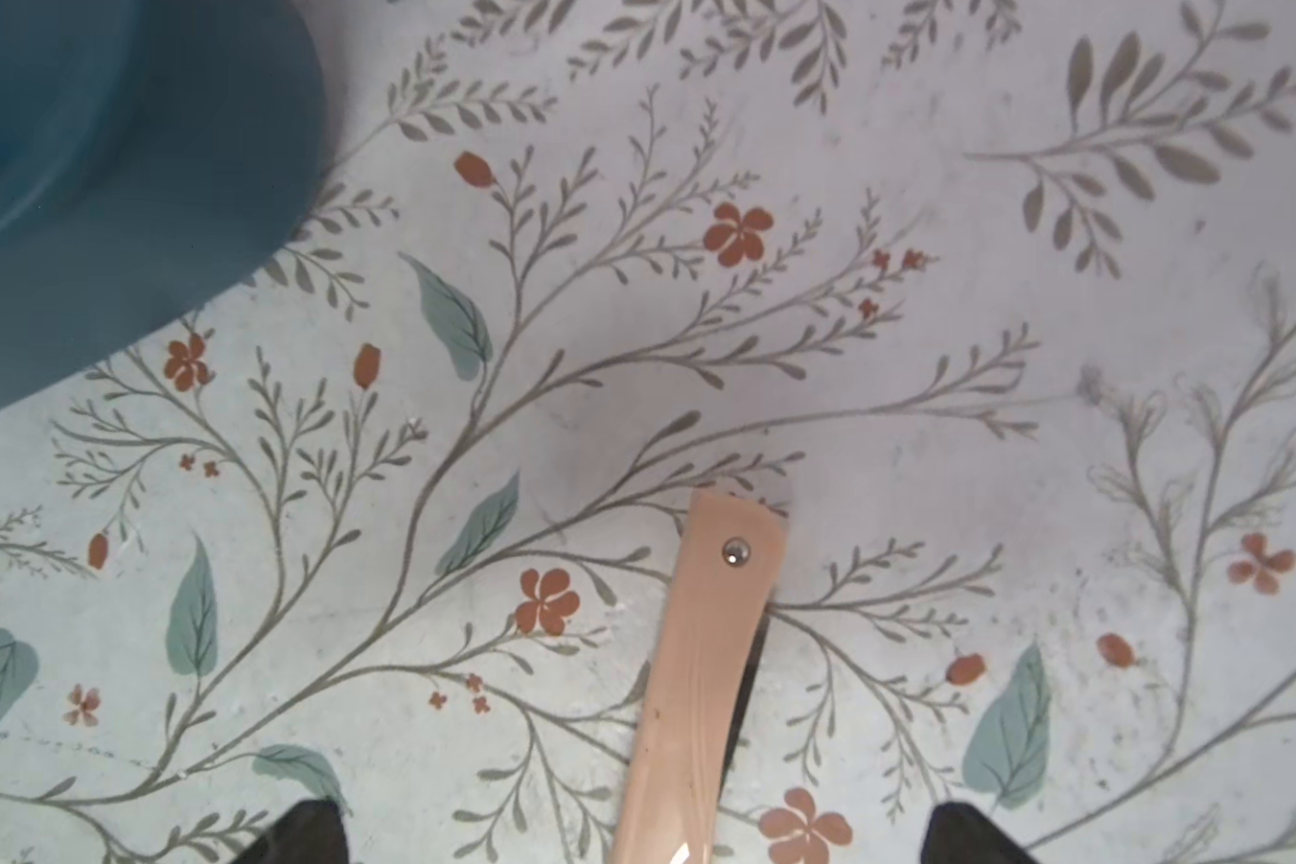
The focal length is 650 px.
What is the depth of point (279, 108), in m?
0.131
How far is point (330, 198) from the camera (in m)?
0.159
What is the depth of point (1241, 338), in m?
0.138
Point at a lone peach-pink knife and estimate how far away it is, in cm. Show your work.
Location: (703, 709)
Edge pixels: (637, 723), (729, 743)
Size in pixels = √((729 - 637)² + (743 - 723)²) = 94 px
Physical size ≈ 2.0 cm
Depth = focal length · physical size / size in pixels = 650 · 2.0 / 94 = 13.8 cm
